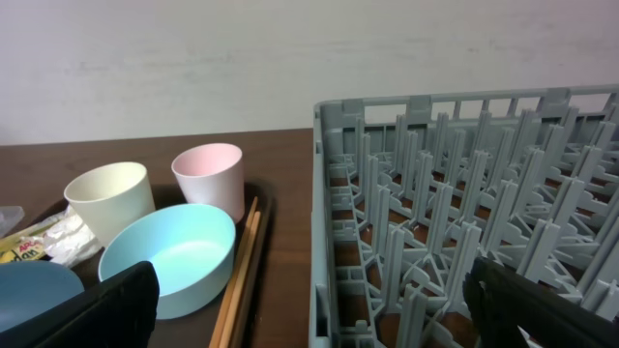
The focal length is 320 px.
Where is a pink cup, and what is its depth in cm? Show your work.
Pixel: (220, 174)
Edge pixels: (178, 184), (242, 182)
Span in the image = √((242 - 178)² + (184 - 182)²) = 64 px
Actual span ≈ 6.7 cm
Depth = focal length × actual span / span in the image = 320 × 6.7 / 64 = 33.5 cm
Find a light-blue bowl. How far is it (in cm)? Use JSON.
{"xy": [181, 237], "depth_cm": 33.4}
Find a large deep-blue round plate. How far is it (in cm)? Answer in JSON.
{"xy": [40, 283], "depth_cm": 26.9}
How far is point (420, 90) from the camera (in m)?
0.58
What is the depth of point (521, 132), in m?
0.39
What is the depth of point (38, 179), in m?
0.52
